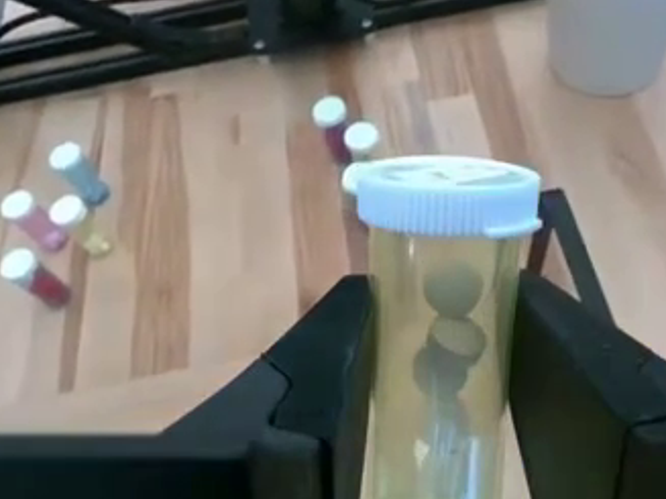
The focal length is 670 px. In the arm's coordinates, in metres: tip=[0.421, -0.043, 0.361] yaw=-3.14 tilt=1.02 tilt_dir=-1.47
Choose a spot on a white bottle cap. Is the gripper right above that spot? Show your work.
White bottle cap: pixel (428, 196)
Spot straight below the gripper: (424, 302)
Gap right in the image ≈ 0.003 m
Gap up in the image ≈ 0.005 m
Image right, in the arm's axes = (cos(yaw), sin(yaw)) = (cos(-3.14), sin(-3.14)) = (-1.000, -0.002)
Image up, in the arm's axes = (-sin(yaw), cos(yaw)) = (0.002, -1.000)
Move = gap right × image right + gap up × image up = 0.003 × (-1.000, -0.002) + 0.005 × (0.002, -1.000) = (-0.003, -0.005) m
New position = tip + move = (0.421, -0.043) + (-0.003, -0.005) = (0.418, -0.048) m
Distance to move = √((-0.003)² + (-0.005)²) = 0.006 m
Lined up (within 0.02 m)? 0.006 < 0.02, so yes
